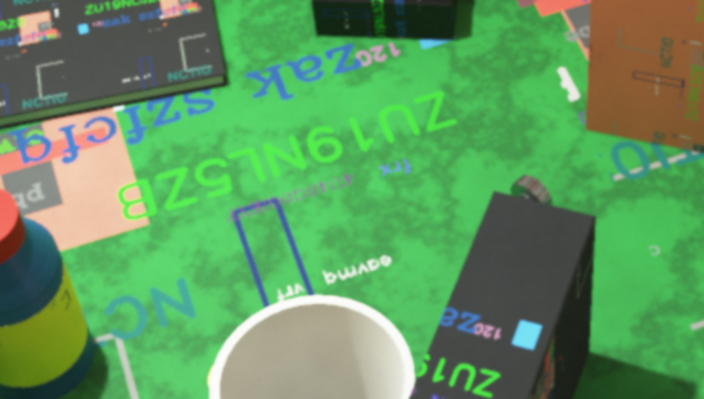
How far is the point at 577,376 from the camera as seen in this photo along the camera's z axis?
70.7 centimetres

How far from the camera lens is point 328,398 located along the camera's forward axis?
686 mm

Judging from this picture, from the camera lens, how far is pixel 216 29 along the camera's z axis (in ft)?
2.760

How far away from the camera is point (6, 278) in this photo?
0.671m

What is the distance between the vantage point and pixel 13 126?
32.49 inches

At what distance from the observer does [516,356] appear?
0.611 meters

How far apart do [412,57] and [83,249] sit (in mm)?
185

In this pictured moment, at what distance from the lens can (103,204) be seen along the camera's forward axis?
793 millimetres

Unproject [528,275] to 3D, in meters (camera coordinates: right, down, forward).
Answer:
(0.066, 0.028, 0.631)

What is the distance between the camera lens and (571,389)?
27.48 inches

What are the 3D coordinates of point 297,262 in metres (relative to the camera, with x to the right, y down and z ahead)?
(-0.024, 0.028, 0.764)
